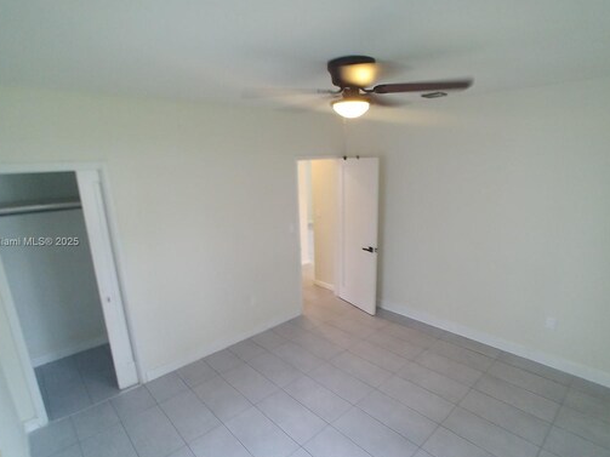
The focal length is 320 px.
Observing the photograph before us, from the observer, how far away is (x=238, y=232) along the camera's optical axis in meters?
3.54

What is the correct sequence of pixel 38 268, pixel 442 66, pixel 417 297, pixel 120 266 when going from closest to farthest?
pixel 442 66 → pixel 120 266 → pixel 38 268 → pixel 417 297

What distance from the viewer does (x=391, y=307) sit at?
4.35 m

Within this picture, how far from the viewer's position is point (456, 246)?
3.55 m

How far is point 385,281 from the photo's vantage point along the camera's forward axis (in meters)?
4.37

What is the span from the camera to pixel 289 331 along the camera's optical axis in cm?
390

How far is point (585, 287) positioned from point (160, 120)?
13.1 ft

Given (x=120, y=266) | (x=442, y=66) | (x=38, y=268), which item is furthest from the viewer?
(x=38, y=268)

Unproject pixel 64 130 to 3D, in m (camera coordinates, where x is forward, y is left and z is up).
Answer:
(2.47, 1.78, 0.72)

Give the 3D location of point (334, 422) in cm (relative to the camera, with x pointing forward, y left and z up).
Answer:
(250, -24, -155)

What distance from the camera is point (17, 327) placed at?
2.43 meters

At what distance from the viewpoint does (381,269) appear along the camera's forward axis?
439 centimetres

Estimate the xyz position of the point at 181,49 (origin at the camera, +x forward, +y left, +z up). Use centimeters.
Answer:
(165, 60, 88)

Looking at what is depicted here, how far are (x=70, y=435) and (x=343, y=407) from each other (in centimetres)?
215

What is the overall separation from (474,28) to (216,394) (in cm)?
320

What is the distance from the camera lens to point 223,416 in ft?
8.59

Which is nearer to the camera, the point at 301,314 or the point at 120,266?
the point at 120,266

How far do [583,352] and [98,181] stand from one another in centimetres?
449

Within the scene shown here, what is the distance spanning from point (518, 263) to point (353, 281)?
2022 millimetres

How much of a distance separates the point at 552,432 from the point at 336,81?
2.93 meters

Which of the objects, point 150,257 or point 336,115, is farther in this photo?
point 336,115

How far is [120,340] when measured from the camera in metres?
2.98
